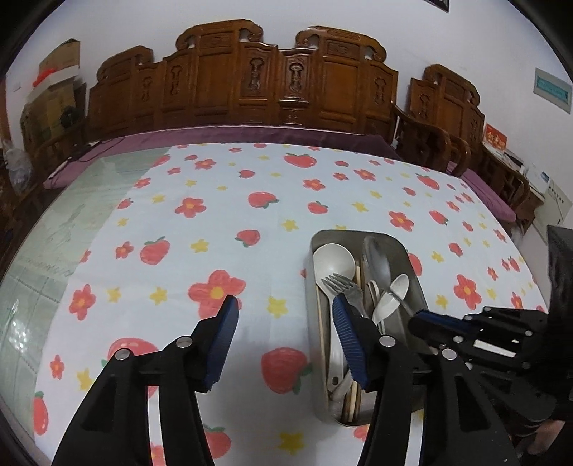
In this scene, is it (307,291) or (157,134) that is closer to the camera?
(307,291)

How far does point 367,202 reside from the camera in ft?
1.330

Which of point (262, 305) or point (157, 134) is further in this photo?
point (157, 134)

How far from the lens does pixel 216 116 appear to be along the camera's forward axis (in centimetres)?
104.6

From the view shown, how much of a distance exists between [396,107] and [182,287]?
1.315m

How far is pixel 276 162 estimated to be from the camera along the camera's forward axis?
488 mm

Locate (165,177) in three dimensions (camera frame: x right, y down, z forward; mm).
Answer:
(-270, -147, 424)

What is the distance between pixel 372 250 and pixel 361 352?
12.0 centimetres

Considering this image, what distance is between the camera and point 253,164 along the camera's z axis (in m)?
0.477

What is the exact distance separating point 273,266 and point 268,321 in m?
0.075

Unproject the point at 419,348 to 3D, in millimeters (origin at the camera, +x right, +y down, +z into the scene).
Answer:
(143, 112, 185)

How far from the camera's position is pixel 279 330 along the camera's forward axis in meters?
0.221

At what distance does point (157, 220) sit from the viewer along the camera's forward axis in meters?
0.326

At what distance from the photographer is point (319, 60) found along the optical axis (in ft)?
2.888

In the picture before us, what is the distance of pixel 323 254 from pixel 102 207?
1.488 feet

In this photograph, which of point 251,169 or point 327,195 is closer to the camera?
point 327,195

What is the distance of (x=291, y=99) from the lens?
39.75 inches

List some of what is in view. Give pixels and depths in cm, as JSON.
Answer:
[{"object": "white tablecloth", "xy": [215, 222], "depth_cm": 33.1}, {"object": "steel tray", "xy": [401, 260], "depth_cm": 24.9}, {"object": "metal fork", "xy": [344, 287], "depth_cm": 24.2}]
